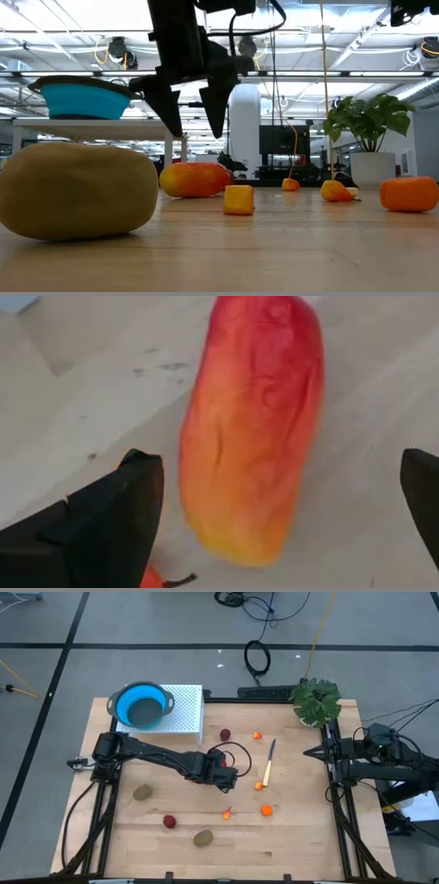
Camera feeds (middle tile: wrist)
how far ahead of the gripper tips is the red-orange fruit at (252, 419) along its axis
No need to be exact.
Approximately 35 millimetres.
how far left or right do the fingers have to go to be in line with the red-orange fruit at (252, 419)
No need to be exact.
Approximately 8 millimetres to the left.
